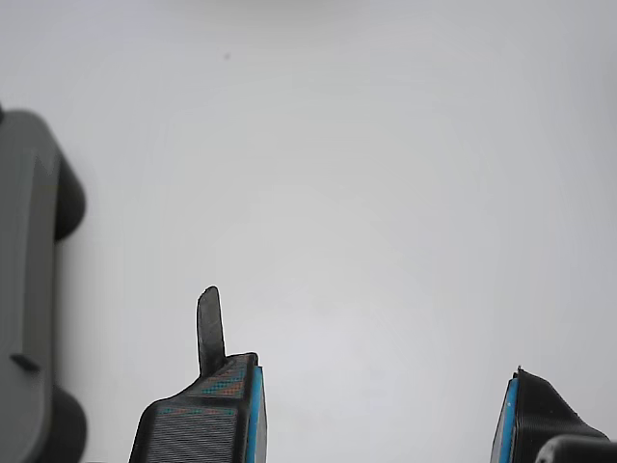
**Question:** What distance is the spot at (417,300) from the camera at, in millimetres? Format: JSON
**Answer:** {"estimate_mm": 296}

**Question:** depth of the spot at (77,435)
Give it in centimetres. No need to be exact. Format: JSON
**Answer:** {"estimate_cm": 26}

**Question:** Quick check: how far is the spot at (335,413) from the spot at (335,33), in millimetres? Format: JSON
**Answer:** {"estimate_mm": 212}

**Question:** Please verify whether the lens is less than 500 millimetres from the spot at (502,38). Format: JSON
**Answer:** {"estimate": true}

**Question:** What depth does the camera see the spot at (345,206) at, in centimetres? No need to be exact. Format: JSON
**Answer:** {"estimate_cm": 32}

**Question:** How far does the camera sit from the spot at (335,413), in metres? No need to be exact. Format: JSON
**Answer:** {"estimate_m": 0.28}

